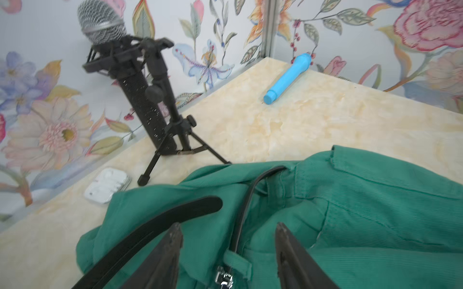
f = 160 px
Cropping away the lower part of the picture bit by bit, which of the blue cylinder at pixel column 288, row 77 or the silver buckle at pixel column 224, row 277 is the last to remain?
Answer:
the blue cylinder
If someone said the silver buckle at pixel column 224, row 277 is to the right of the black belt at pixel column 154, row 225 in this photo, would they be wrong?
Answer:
no
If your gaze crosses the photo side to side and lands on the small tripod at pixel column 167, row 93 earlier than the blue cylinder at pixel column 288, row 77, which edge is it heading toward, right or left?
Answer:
right
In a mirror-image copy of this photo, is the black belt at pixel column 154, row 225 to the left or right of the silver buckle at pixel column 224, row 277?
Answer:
right
